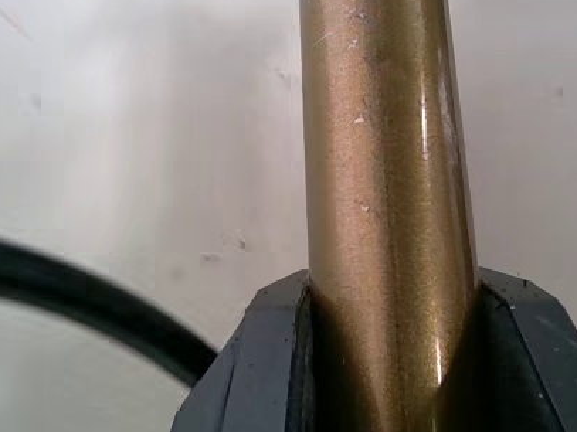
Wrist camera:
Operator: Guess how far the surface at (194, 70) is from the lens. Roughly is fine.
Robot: 0.17 m
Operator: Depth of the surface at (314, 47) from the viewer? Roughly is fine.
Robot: 0.10 m
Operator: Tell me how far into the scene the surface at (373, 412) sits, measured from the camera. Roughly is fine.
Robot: 0.07 m
